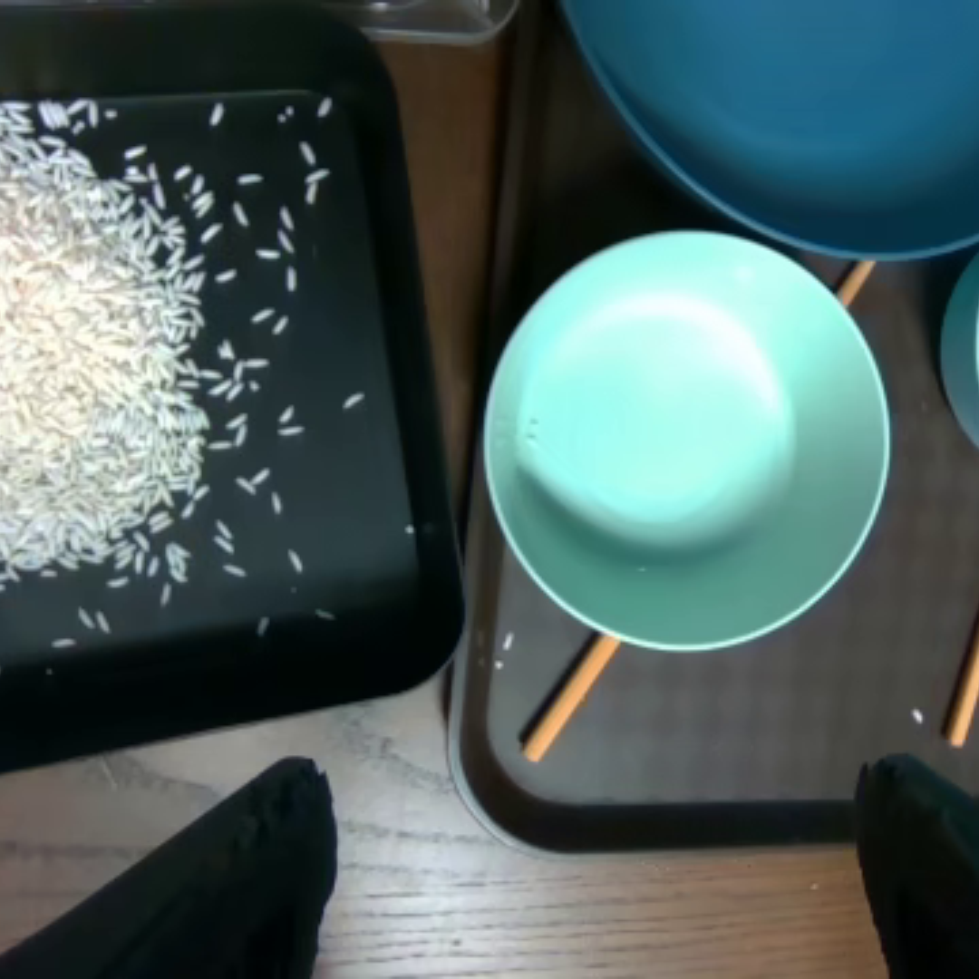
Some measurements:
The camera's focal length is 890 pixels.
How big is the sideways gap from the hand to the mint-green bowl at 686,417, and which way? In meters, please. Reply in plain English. The lateral move that lines the hand up with the mint-green bowl is 0.033 meters right.
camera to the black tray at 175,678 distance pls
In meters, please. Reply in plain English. Relative to the camera, the black tray at 175,678 sits at a depth of 0.269 meters.
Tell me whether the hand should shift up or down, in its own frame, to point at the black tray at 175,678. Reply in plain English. To aim directly at the black tray at 175,678, the end effector must shift, in its own frame, down.
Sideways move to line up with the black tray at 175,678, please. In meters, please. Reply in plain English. Measured sideways from the fingers, the position of the black tray at 175,678 is 0.126 meters left.
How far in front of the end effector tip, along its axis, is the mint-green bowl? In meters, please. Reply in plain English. In the pointing direction, the distance still to close between the jaws and the mint-green bowl is 0.208 meters.
